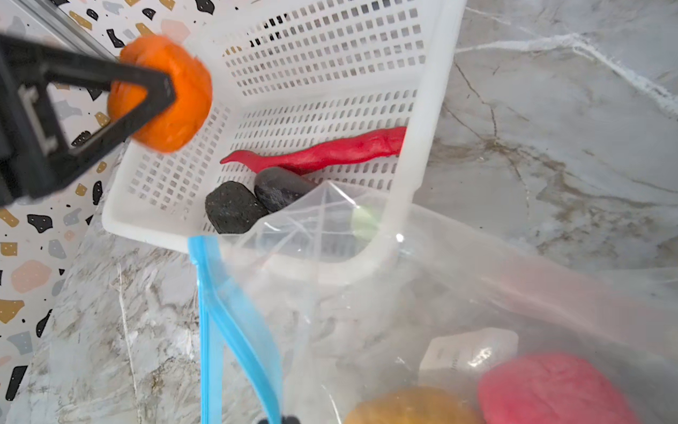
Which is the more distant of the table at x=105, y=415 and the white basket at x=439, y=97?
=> That's the table.
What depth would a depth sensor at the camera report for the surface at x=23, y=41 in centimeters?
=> That's 13.2 centimeters.
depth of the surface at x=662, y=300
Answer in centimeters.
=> It's about 23.5 centimeters away.
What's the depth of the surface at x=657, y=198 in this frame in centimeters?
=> Around 25.9 centimeters.
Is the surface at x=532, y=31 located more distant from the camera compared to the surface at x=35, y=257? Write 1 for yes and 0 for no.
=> 0
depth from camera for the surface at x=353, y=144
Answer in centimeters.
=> Roughly 35.6 centimeters from the viewpoint.
